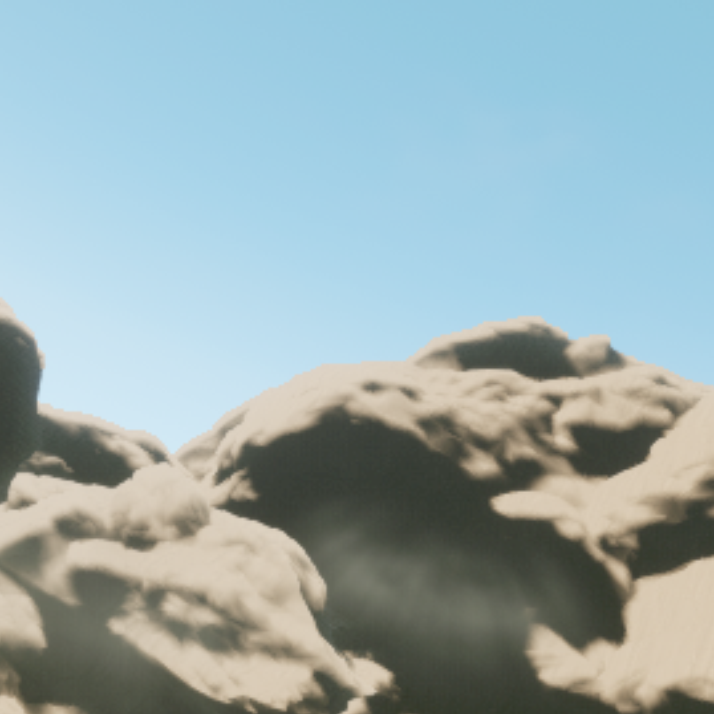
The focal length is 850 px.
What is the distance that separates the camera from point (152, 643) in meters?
67.5

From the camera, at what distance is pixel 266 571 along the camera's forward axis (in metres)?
75.2

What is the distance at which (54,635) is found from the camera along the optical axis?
232ft

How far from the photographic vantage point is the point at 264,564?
76.0m

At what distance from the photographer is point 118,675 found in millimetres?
69221

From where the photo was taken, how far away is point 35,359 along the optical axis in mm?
57391

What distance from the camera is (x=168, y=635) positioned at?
6824 centimetres

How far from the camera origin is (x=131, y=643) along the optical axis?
68621 millimetres

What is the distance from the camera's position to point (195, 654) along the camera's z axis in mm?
65550
